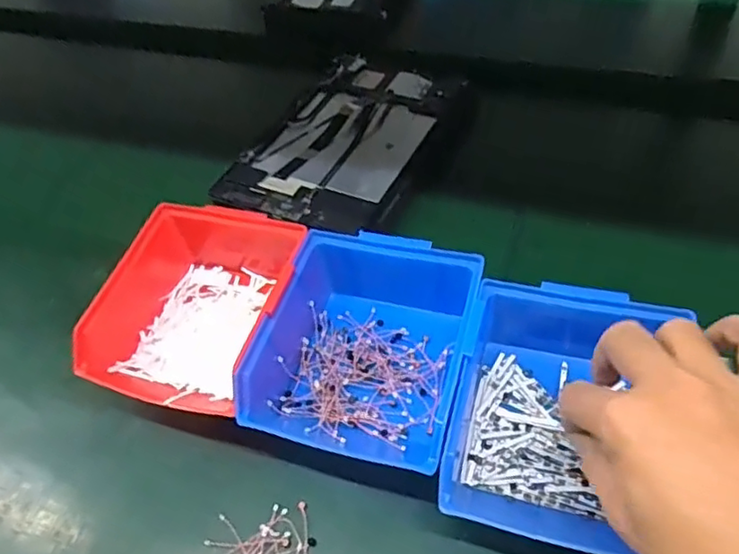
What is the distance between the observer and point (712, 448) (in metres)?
0.228

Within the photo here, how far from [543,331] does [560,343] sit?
0.014m

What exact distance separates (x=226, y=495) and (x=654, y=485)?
0.802 ft

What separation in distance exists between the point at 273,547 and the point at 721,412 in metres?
0.240

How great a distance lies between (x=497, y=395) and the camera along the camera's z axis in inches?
14.86

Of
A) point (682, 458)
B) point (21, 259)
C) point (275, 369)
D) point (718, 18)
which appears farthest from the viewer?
point (718, 18)

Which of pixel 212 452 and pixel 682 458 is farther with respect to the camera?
pixel 212 452

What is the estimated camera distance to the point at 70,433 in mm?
403

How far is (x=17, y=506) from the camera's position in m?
0.371

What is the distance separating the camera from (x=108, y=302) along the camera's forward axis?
0.393 m

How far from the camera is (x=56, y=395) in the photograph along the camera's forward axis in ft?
1.364

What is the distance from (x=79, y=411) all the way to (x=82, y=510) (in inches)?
2.83

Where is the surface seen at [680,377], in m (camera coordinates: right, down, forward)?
(0.128, 0.042, 0.245)

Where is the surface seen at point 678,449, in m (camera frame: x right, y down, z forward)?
(0.119, 0.066, 0.229)

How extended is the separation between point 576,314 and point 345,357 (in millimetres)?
155

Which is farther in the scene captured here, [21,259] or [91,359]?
[21,259]

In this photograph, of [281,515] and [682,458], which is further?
[281,515]

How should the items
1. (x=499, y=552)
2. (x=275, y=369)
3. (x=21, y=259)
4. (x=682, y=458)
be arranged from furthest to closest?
(x=21, y=259)
(x=275, y=369)
(x=499, y=552)
(x=682, y=458)

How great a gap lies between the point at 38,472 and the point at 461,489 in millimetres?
271

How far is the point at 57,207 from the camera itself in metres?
0.597

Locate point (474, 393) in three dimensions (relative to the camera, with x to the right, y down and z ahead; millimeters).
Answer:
(67, 75, 379)

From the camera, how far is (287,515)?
34.7cm

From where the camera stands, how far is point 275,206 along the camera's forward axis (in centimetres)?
49.0
